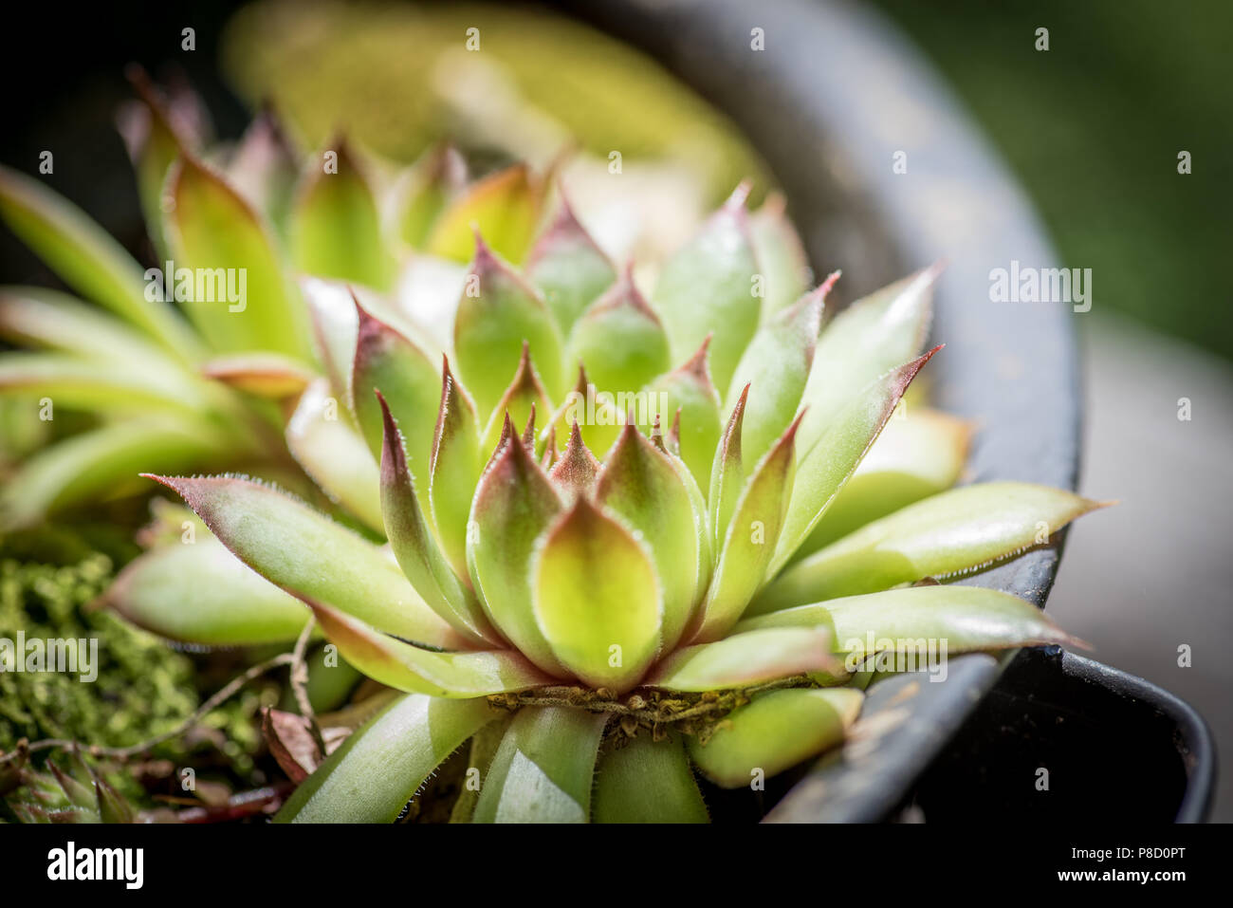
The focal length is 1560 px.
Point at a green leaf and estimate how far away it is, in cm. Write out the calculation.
Position in the image: (929, 542)
Opposite edges: (760, 596), (1097, 502)
Size in the image = sqrt((1097 - 760)^2 + (596 - 502)^2) = 350 px
Actual size: about 3.0 cm
Distance = focal length * actual size / size in the image = 1560 * 3.0 / 350 = 13.4 cm
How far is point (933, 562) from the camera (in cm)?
13.0
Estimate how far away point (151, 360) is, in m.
0.17
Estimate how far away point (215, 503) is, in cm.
12.6
